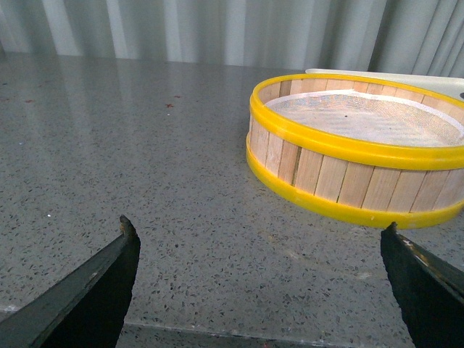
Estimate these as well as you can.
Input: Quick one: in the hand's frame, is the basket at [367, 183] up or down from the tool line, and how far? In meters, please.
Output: down: 0.036 m
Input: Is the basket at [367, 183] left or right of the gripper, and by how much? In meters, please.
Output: right: 0.088 m
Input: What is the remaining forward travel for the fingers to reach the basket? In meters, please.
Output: 0.099 m
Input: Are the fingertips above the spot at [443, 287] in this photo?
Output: yes
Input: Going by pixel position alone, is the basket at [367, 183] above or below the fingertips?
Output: above
